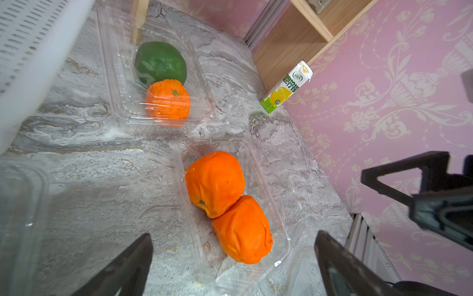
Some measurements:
Query: The green fruit sits on which side of the fingers, left or right?
Result: left
Query: Given the gripper's current pointing direction, how far ahead of the fingertips is the bright lumpy orange near (x=242, y=226) in mm?
Result: about 69 millimetres
Query: Homework: in the wrist camera image, how far above or below the gripper axis is the green fruit in mm?
Result: up: 79 millimetres
